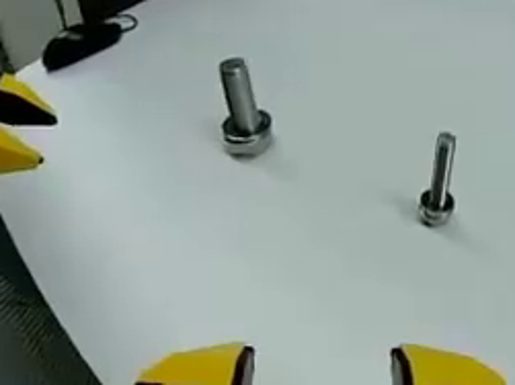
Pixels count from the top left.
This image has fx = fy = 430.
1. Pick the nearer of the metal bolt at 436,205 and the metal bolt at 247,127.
The metal bolt at 436,205 is closer to the camera.
